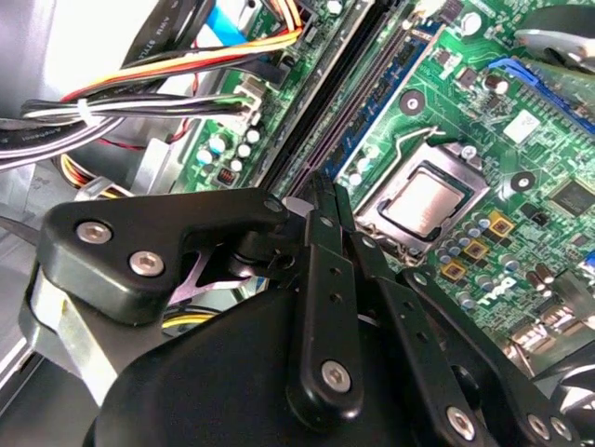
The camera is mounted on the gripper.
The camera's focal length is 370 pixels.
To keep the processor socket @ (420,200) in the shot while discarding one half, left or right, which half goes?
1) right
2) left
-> 2
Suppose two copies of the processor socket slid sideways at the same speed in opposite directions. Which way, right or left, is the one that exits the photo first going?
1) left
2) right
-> 2
